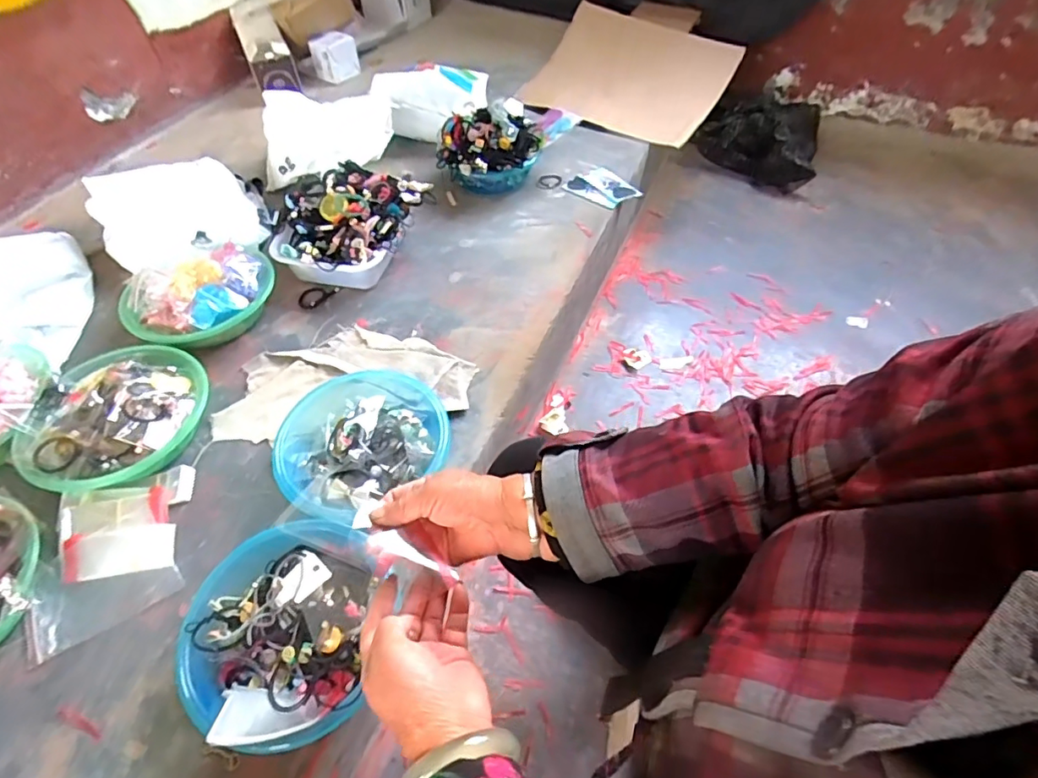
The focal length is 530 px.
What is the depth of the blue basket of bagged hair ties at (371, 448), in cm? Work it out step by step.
Endpoints: (280, 491), (436, 394)
Physical span ~ 25.9 cm
Span in pixels = sqrt((436 - 280)**2 + (491 - 394)**2) = 184 px
Distance = focal length * physical span / span in pixels = 530 * 25.9 / 184 = 74.6 cm
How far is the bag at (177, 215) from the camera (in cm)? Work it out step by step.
Endpoints: (102, 238), (256, 205)
Physical span ~ 31.3 cm
Span in pixels = sqrt((256 - 102)**2 + (238 - 205)**2) = 157 px
Distance = focal length * physical span / span in pixels = 530 * 31.3 / 157 = 105.7 cm
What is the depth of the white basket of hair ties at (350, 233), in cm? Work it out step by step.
Endpoints: (284, 199), (404, 233)
Physical span ~ 23.6 cm
Span in pixels = sqrt((404 - 284)**2 + (233 - 199)**2) = 125 px
Distance = focal length * physical span / span in pixels = 530 * 23.6 / 125 = 100.1 cm
